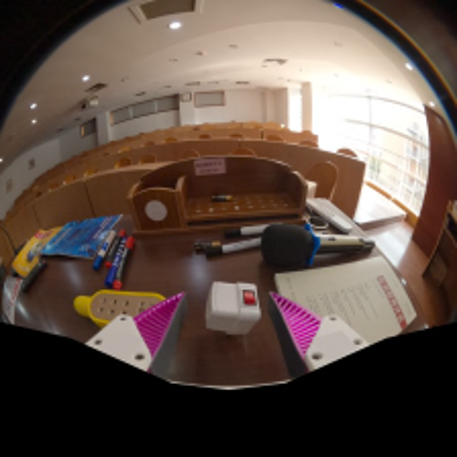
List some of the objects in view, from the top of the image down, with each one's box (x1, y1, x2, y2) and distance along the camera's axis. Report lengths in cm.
wooden chair: [231, 147, 257, 157]; 219.8 cm
wooden chair: [139, 153, 157, 163]; 254.2 cm
wooden desk organizer: [129, 157, 308, 233]; 45.8 cm
wooden chair: [114, 157, 133, 169]; 268.3 cm
wooden chair: [304, 161, 339, 200]; 157.6 cm
black microphone: [261, 224, 375, 267]; 27.8 cm
red marker: [104, 229, 126, 269]; 37.2 cm
blue marker: [92, 231, 116, 271]; 35.9 cm
blue marker: [104, 237, 126, 288]; 26.2 cm
red marker: [112, 237, 135, 290]; 34.1 cm

